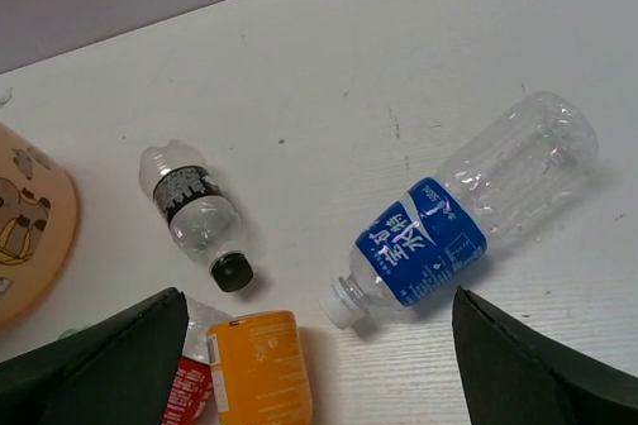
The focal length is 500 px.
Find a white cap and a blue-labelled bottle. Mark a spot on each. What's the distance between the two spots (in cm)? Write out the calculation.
White cap: pixel (343, 311), depth ≈ 33.5 cm
Blue-labelled bottle: pixel (532, 160), depth ≈ 33.4 cm
Offset in the image plane ≈ 16.3 cm
Depth offset = 33.5 - 33.4 = 0.1 cm
Straight-line distance = sqrt(offset in the image plane^2 + depth offset^2) = sqrt(16.3^2 + 0.1^2) = 16.3 cm
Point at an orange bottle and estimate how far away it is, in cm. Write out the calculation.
Location: (261, 390)
Edge pixels: (219, 415), (310, 399)
Span in the image = sqrt((310 - 219)^2 + (415 - 399)^2) = 92 px
True span ≈ 6.0 cm
Distance from the camera = focal length * true span / span in the image = 500 * 6.0 / 92 = 32.6 cm
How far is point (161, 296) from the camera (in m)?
0.14
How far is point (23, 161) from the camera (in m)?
0.48
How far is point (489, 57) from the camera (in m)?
0.42
